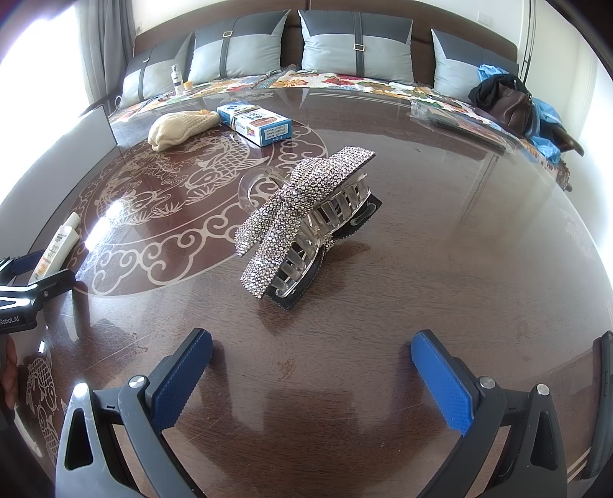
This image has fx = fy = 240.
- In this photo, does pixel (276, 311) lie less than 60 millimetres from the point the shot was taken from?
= nope
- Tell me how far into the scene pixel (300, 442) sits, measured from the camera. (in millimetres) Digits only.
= 84
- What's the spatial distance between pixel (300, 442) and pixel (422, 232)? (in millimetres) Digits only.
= 154
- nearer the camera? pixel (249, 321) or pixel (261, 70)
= pixel (249, 321)
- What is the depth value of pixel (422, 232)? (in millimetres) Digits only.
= 158
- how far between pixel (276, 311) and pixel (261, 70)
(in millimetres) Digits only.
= 1245
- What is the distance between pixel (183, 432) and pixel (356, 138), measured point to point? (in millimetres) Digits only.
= 307
